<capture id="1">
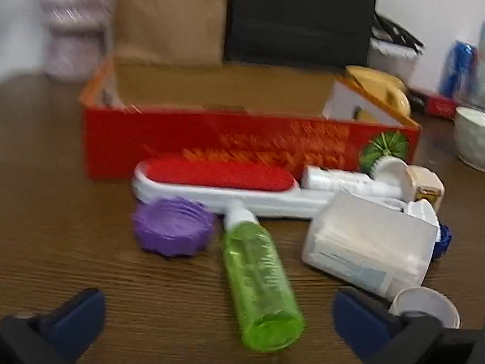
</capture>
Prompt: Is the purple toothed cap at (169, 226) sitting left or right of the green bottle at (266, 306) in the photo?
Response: left

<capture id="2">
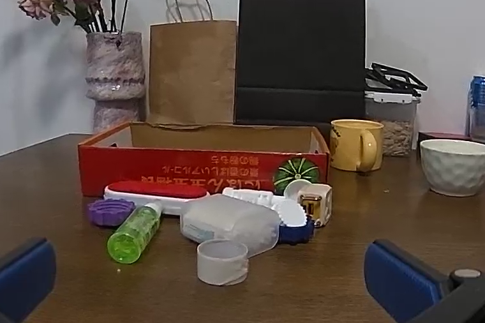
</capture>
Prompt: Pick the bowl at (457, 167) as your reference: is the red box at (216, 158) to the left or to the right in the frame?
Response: left

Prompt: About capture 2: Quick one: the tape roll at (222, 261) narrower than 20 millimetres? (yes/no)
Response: No.

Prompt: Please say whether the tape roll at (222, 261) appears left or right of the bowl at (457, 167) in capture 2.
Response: left

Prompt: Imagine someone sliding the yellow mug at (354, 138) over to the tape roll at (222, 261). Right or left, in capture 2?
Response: left

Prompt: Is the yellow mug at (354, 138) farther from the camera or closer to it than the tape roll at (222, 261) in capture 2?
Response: farther

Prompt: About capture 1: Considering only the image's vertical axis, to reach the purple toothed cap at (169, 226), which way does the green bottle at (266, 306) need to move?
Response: up

